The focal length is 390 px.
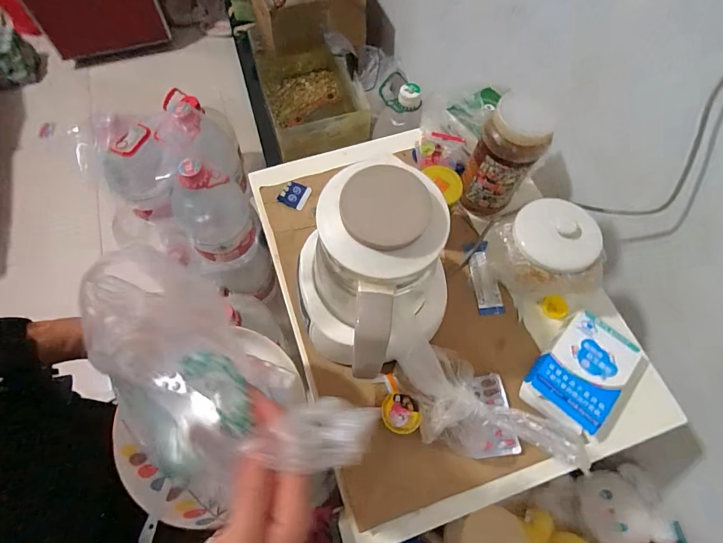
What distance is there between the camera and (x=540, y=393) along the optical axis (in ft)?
1.540

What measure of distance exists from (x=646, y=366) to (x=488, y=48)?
2.982ft

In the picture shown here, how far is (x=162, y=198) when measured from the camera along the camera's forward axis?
986mm

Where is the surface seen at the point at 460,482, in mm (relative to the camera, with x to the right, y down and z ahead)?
(111, 238, 444)

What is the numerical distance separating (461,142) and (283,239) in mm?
284

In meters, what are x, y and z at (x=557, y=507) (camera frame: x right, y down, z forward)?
(0.393, 0.474, 0.799)

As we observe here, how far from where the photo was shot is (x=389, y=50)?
120.1 cm

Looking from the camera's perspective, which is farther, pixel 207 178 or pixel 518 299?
pixel 207 178

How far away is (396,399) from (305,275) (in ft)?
0.591

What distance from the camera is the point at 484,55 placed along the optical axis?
1076mm

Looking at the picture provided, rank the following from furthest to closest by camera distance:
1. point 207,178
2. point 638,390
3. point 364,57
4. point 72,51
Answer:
point 72,51, point 364,57, point 207,178, point 638,390

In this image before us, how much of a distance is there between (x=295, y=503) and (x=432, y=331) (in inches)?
9.71

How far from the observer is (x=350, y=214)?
0.304 metres

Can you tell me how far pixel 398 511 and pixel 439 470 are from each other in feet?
0.212

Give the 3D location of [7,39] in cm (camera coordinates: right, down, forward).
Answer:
(-160.9, -105.4, 168.7)

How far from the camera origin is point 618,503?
0.747 metres

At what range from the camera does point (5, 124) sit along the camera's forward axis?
1778 millimetres

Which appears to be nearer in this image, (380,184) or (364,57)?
(380,184)

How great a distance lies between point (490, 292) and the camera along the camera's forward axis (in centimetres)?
54.4

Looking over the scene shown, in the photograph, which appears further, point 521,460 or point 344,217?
point 521,460

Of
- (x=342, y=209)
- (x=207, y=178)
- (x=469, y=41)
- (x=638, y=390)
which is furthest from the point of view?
(x=469, y=41)

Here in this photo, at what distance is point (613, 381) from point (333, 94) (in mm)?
1009

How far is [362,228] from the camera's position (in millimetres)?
306
